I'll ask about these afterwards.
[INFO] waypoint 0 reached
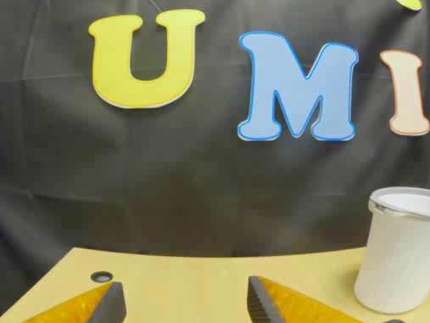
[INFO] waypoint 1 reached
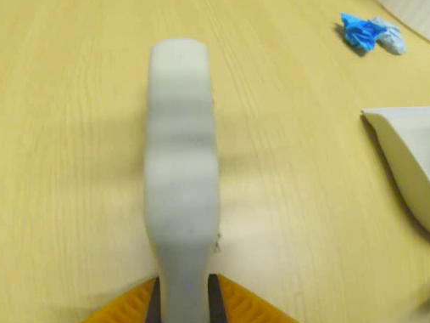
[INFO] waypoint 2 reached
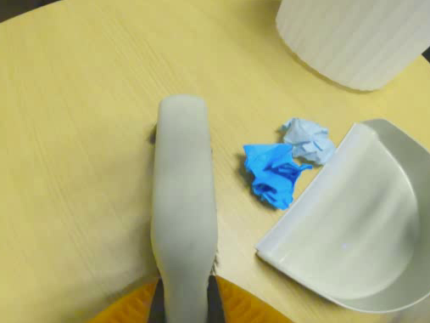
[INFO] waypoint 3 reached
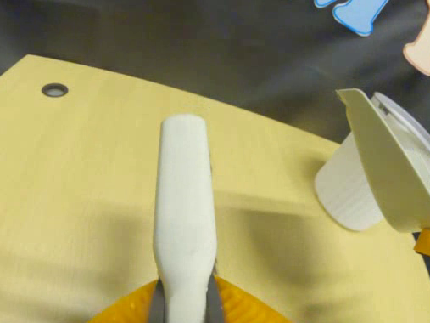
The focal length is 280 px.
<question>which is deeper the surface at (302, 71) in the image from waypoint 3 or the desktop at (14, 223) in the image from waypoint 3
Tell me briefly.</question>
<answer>Probably the surface at (302, 71) in the image from waypoint 3.</answer>
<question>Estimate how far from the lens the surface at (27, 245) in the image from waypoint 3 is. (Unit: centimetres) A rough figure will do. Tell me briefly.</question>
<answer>It's 25 centimetres away.</answer>
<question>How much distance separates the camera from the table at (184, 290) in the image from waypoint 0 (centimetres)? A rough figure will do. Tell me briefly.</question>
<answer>55 centimetres or so.</answer>
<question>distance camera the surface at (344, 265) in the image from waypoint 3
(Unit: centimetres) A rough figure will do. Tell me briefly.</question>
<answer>43 centimetres, roughly.</answer>
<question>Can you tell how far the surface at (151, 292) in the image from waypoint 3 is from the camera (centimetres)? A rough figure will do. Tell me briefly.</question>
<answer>About 12 centimetres.</answer>
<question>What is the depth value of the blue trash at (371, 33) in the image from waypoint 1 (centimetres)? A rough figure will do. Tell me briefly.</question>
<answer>Maybe 24 centimetres.</answer>
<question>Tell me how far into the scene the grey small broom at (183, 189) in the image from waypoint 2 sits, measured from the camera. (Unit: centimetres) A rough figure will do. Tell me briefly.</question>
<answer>15 centimetres or so.</answer>
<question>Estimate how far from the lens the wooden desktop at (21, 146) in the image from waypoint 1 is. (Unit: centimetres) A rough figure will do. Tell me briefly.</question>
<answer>I'd estimate 17 centimetres.</answer>
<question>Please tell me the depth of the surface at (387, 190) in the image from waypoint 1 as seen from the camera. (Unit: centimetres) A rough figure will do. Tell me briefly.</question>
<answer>It's roughly 19 centimetres from the lens.</answer>
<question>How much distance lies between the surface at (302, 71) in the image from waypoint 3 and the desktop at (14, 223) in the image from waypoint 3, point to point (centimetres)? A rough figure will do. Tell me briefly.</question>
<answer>They're about 74 centimetres apart.</answer>
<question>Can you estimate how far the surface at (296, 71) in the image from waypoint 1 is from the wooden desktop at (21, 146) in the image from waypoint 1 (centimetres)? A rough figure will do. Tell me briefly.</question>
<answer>Estimated: 24 centimetres.</answer>
